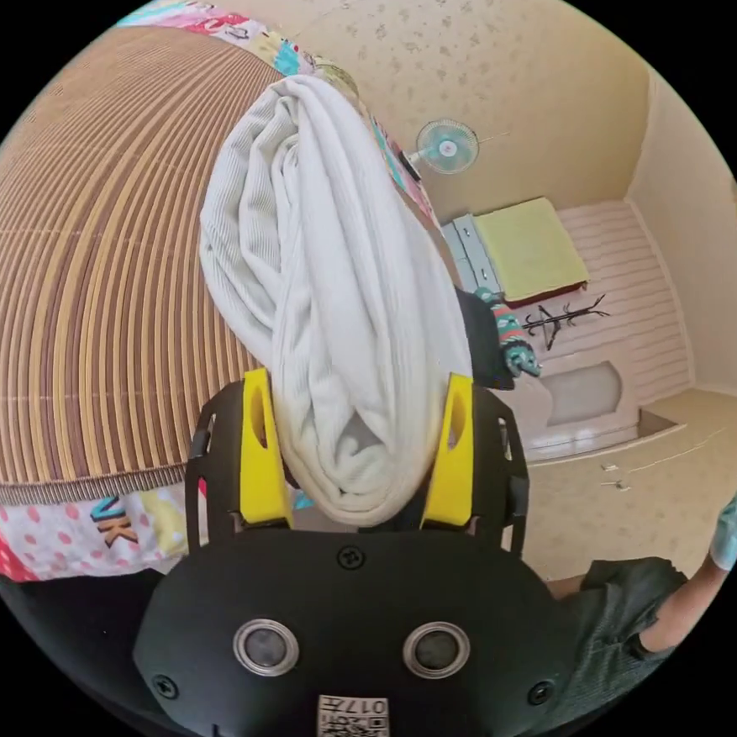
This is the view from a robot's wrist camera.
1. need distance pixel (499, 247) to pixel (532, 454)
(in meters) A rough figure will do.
2.4
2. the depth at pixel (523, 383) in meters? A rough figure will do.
2.4
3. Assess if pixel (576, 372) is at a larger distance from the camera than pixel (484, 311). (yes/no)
yes
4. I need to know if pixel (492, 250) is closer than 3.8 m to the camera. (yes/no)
yes
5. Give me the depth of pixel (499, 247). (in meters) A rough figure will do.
2.2
